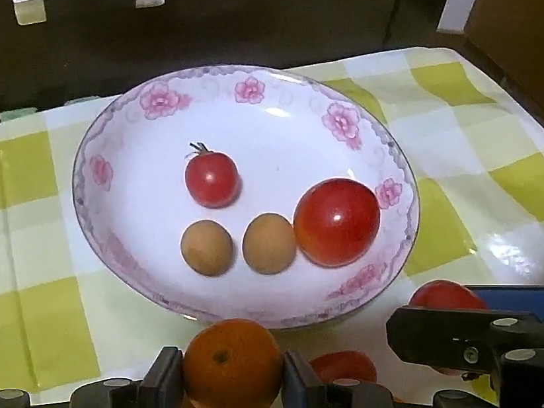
How wide is the tomato @ (338, 215) from the gripper's point of view (centimetres)?
Answer: 4.2 cm.
If I drew a straight line from the flowered white plate @ (291, 132) to the tangerine @ (232, 365), how long would it be (centimetres)?
Answer: 20.5 cm.
Can you tell how far the flowered white plate @ (291, 132) is from the camera (centimetres)?
Answer: 31.0 cm.
